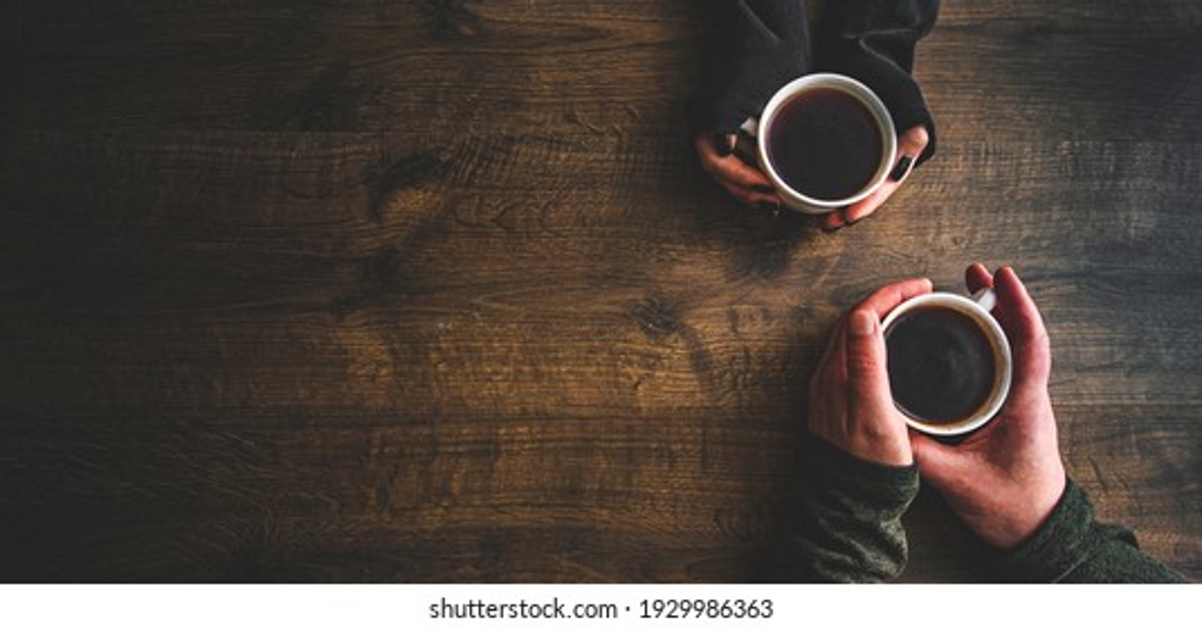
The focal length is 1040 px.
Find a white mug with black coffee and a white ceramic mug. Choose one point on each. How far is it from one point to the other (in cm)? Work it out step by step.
White mug with black coffee: pixel (823, 142), depth ≈ 67.6 cm
White ceramic mug: pixel (789, 95), depth ≈ 66.9 cm
Offset in the image plane ≈ 3.7 cm
Depth offset = 67.6 - 66.9 = 0.7 cm
Total distance = sqrt(offset in the image plane^2 + depth offset^2) = sqrt(3.7^2 + 0.7^2) = 3.8 cm
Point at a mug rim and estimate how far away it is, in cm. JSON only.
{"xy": [996, 344], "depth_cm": 65.7}
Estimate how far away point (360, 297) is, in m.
0.74
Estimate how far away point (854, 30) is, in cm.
71.5
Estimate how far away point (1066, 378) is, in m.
0.74
